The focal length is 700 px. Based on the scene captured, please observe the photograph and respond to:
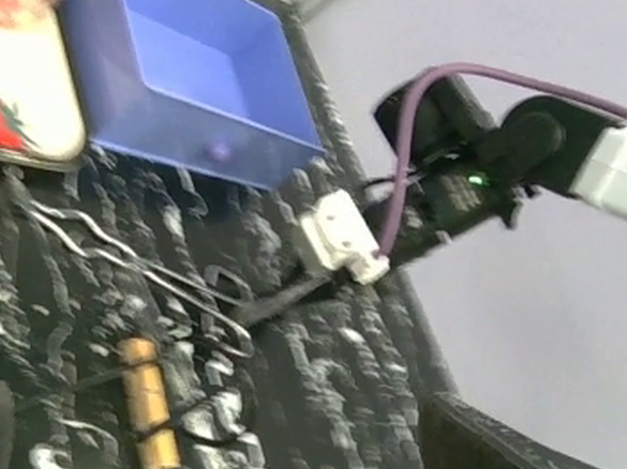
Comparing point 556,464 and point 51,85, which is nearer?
point 556,464

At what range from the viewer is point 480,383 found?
90.9 cm

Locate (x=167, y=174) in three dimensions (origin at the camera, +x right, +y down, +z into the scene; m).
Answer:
(-0.126, -0.051, 0.600)

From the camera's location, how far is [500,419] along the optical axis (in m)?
0.90

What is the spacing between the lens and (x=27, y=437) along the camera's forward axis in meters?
0.38

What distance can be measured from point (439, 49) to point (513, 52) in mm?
93

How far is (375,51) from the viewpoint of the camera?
99.4cm

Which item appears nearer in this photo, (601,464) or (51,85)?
(51,85)

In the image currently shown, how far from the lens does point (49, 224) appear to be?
0.47 metres

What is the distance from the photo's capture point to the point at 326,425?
61.6 cm

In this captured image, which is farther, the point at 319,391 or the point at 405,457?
the point at 405,457

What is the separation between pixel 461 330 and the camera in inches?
36.36

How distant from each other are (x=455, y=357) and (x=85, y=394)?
0.60m

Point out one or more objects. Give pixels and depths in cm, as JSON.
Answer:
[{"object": "stick", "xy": [153, 468], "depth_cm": 43.5}]

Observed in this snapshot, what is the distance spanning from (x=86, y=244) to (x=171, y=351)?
3.93 inches

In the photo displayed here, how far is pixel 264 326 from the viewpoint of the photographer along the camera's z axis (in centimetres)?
60.9

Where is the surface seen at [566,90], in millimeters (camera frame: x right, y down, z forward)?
(184, -104, 552)

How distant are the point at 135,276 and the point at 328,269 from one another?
0.15 metres
